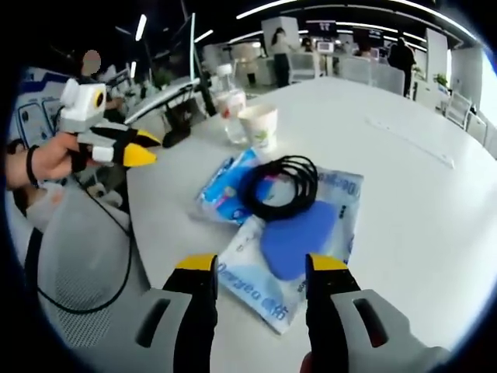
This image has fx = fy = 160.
What's the camera depth reading for the paper cup at pixel <259, 118>? Round it.
=> I'd estimate 26 centimeters.
Width across the paper cup at pixel <259, 118>, please. Round it.
=> Best guess: 6 centimeters.
i need the depth for the blue packet at pixel <218, 200>
Round it.
=> Its depth is about 21 centimeters.
